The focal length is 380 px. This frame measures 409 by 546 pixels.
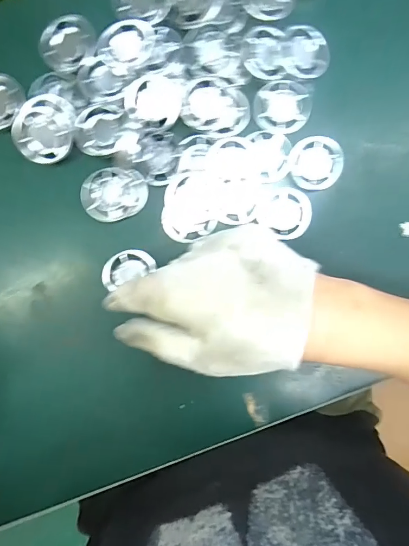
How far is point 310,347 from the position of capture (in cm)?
22.5

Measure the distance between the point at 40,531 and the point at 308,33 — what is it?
1.514 metres

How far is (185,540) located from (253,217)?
288 millimetres

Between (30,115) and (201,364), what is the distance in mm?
220

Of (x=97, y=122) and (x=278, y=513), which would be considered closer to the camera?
(x=97, y=122)

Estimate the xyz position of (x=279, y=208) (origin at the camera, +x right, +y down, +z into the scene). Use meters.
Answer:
(0.059, -0.051, 0.302)

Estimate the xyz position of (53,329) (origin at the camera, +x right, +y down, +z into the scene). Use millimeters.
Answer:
(-176, 66, 447)

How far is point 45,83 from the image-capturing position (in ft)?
0.965

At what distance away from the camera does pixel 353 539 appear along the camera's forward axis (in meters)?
0.299

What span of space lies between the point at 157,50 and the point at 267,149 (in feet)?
0.360

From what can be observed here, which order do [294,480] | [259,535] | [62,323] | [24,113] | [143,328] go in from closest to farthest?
[143,328] → [24,113] → [259,535] → [294,480] → [62,323]

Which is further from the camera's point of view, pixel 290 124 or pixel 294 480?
pixel 294 480

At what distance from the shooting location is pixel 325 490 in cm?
33.7

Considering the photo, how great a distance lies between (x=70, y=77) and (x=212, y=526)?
39.6 centimetres

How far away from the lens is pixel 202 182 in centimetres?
29.7

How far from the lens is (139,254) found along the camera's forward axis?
30.6 cm

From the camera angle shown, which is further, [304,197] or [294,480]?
[294,480]

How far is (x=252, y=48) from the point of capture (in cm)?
28.8

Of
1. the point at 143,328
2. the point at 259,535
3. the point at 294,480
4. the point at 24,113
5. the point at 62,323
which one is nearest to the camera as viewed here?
the point at 143,328

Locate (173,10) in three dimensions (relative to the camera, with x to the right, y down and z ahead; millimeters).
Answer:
(-24, -199, 289)

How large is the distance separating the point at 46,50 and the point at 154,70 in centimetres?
8.6

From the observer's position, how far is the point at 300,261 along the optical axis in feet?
0.807

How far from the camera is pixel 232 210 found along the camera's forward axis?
0.301 metres
